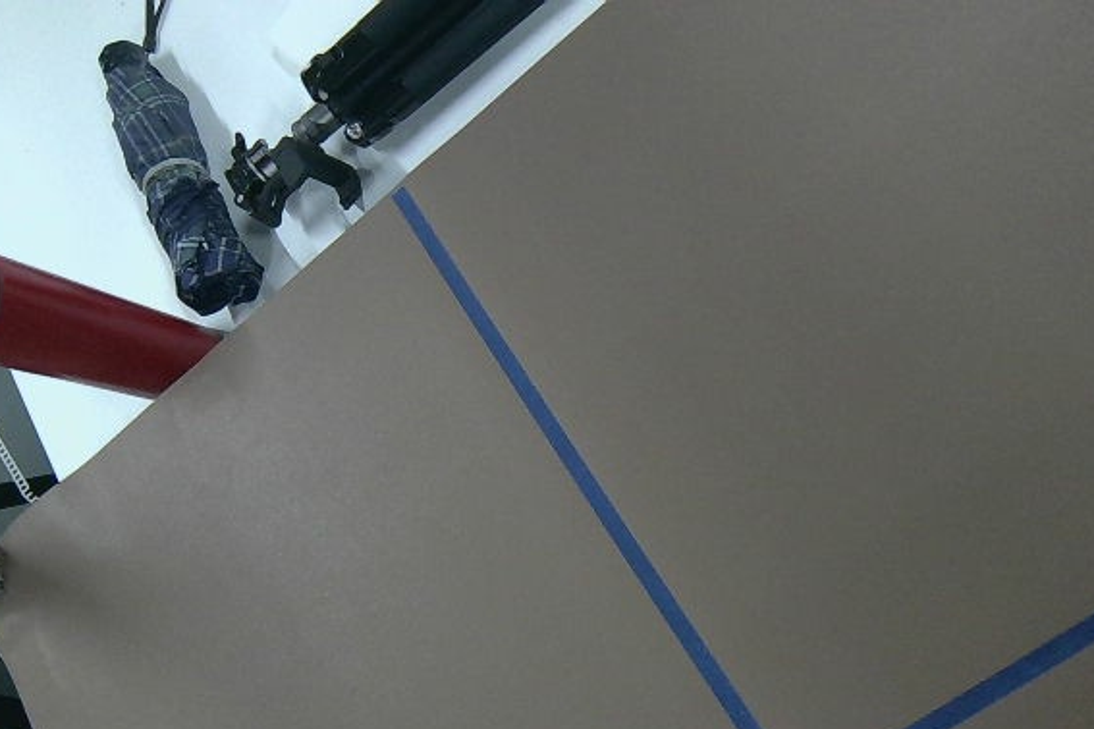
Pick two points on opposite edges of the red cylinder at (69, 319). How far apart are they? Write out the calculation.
True size ≈ 5.9 cm
Edges: (52, 374), (81, 286)
Size in the image = √((81 − 52)² + (374 − 286)²) = 93 px
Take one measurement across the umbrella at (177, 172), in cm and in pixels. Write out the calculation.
True size ≈ 5.1 cm
Edges: (141, 187), (205, 162)
Size in the image = √((205 − 141)² + (187 − 162)²) = 69 px
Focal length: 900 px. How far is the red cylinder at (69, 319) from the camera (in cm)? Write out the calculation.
Depth = focal length × true size ÷ size in the image = 900 × 5.9 ÷ 93 = 57.1 cm
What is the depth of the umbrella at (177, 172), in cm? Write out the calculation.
Depth = focal length × true size ÷ size in the image = 900 × 5.1 ÷ 69 = 66.5 cm
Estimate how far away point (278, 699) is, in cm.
53.0
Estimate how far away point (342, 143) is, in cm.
65.9
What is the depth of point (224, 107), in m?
0.717
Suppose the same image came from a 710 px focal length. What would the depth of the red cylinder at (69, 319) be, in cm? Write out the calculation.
Depth = focal length × true size ÷ size in the image = 710 × 5.9 ÷ 93 = 45.0 cm
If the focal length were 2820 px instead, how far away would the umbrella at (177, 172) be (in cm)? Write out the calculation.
Depth = focal length × true size ÷ size in the image = 2820 × 5.1 ÷ 69 = 208.4 cm
